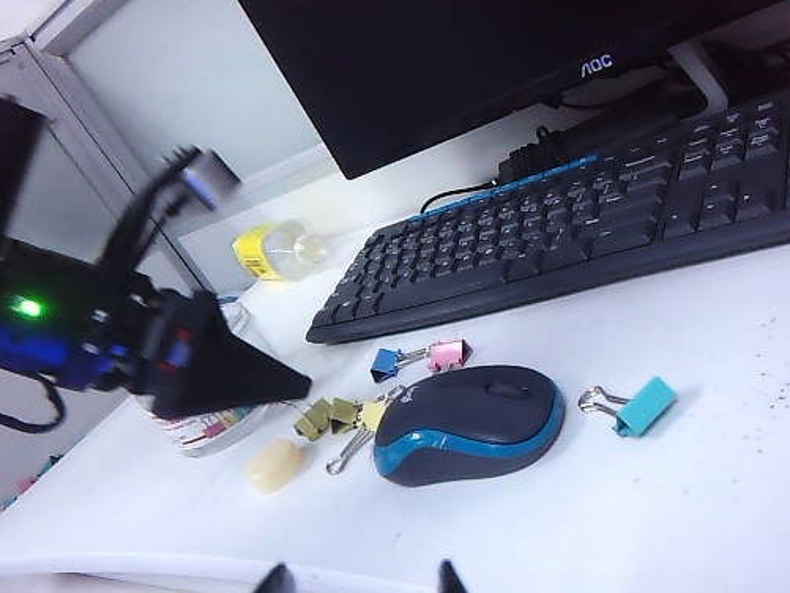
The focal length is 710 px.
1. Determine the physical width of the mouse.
~5 cm
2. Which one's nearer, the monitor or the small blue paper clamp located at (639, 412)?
the small blue paper clamp
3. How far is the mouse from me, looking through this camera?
~32 cm
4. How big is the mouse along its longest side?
~9 cm
